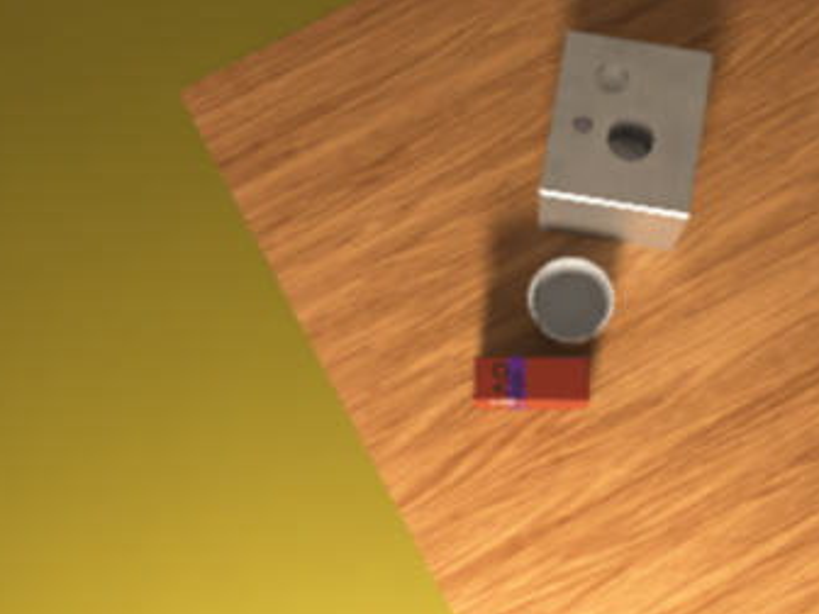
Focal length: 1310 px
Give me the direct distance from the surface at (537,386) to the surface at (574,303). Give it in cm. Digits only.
6.2
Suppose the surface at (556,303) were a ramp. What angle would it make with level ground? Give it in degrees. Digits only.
0
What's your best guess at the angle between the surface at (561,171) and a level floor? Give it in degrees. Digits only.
0
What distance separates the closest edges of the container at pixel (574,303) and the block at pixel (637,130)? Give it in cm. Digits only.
1.8
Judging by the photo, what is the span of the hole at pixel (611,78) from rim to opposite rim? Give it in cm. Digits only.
1.5
